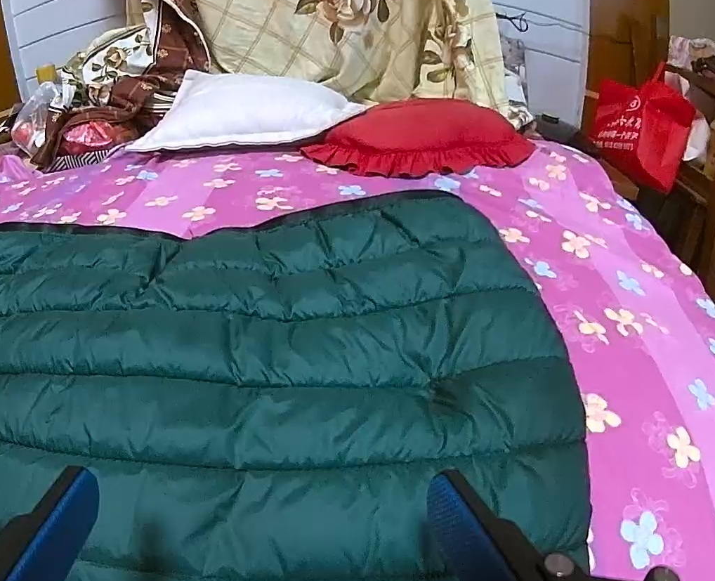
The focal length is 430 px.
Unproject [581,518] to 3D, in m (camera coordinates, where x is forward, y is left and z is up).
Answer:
(0.149, -0.103, -0.090)

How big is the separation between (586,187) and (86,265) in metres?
0.710

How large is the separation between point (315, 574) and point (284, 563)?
0.46 inches

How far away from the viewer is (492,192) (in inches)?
23.35

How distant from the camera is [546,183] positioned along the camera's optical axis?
63.6 centimetres

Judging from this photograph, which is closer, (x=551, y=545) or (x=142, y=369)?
(x=551, y=545)

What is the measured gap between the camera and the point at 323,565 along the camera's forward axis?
0.127 meters

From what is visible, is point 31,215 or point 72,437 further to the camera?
point 31,215

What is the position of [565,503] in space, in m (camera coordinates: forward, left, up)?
(0.150, -0.092, -0.083)

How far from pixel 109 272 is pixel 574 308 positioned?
15.36 inches

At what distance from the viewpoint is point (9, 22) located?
0.816 meters

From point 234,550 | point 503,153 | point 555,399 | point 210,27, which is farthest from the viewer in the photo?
point 210,27

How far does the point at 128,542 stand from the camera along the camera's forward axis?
0.383ft

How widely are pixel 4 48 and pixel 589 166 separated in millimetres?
1587

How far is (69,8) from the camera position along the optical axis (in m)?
0.862

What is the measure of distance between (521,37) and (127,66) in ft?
3.429

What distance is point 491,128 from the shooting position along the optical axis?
719 mm

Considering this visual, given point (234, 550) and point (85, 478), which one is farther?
point (234, 550)

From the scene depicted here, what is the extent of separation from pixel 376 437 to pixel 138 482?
9.3cm

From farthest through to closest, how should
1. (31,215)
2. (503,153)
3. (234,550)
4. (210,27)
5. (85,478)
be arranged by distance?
(210,27) > (503,153) > (31,215) > (234,550) > (85,478)

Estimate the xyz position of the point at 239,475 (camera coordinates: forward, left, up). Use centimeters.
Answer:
(14.4, 4.2, -6.8)

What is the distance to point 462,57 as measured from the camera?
826 mm

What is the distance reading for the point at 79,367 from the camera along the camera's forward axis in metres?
0.161
